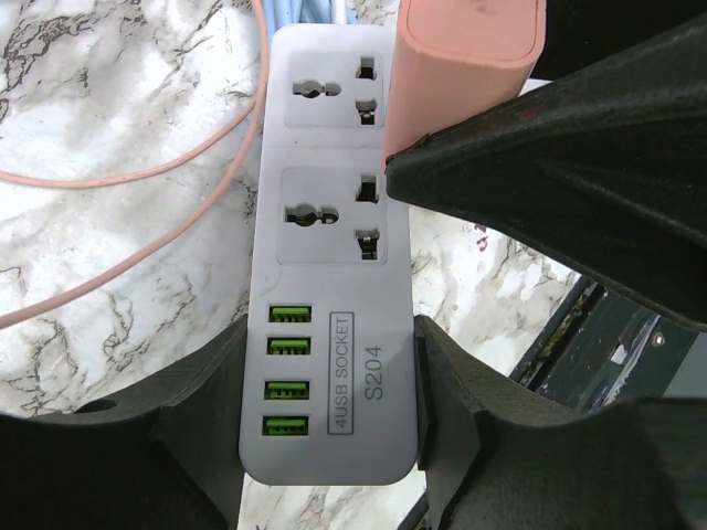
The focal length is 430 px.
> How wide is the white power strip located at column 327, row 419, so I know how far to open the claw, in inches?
2in
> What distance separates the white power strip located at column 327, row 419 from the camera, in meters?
0.12m
